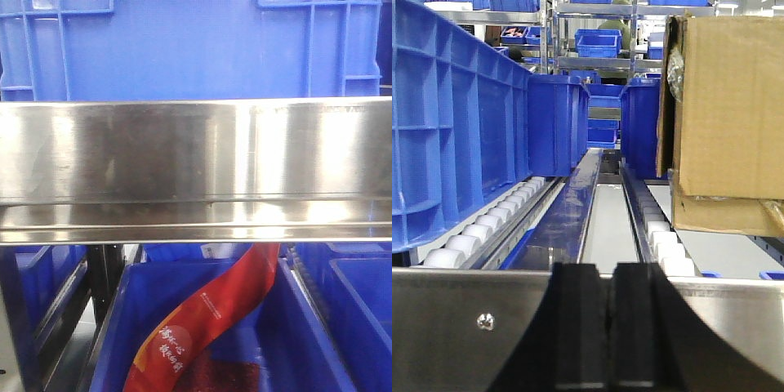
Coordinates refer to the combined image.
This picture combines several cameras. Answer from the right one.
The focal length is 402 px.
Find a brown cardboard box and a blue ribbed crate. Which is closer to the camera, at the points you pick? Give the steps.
Brown cardboard box: pixel (765, 114), depth ≈ 34.2 cm
Blue ribbed crate: pixel (427, 123), depth ≈ 28.2 cm
Compare the depths: 28.2 < 34.2
Closer to the camera: blue ribbed crate
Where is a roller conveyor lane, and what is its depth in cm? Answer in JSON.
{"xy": [660, 237], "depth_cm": 37.9}
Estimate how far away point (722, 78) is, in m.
0.343
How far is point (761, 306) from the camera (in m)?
0.222
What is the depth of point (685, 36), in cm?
34.4
